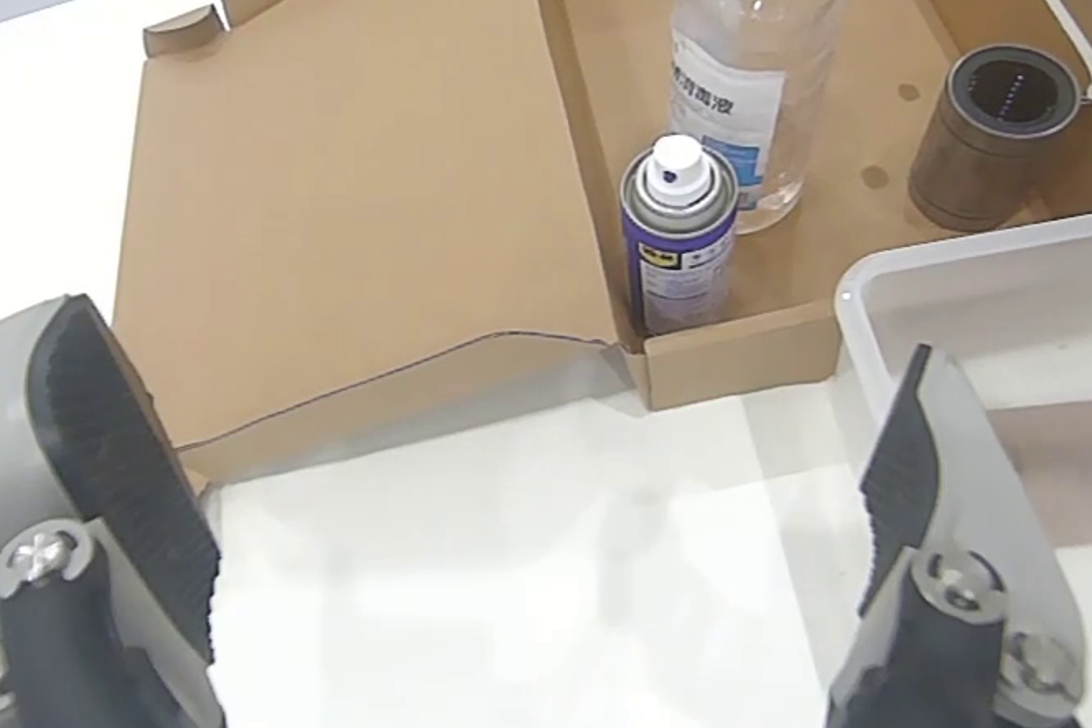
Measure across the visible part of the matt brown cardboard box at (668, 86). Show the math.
True span ~ 49.3 cm
Edge pixels: (132, 174), (1056, 23)
Apparent span = sqrt((1056 - 132)**2 + (174 - 23)**2) = 936 px
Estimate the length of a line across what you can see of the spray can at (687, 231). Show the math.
True span ~ 4.0 cm
Edge pixels: (625, 237), (733, 228)
Apparent span = sqrt((733 - 625)**2 + (237 - 228)**2) = 108 px
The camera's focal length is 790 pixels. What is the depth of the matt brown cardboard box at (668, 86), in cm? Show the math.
Distance = focal length * true span / apparent span = 790 * 49.3 / 936 = 41.6 cm
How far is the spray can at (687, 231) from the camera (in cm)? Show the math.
Distance = focal length * true span / apparent span = 790 * 4.0 / 108 = 29.3 cm
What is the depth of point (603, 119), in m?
0.434
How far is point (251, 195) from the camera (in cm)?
42.9
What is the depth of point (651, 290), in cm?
32.9
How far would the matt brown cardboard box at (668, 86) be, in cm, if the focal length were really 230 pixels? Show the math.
Distance = focal length * true span / apparent span = 230 * 49.3 / 936 = 12.1 cm
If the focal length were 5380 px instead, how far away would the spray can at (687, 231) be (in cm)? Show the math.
Distance = focal length * true span / apparent span = 5380 * 4.0 / 108 = 199.3 cm
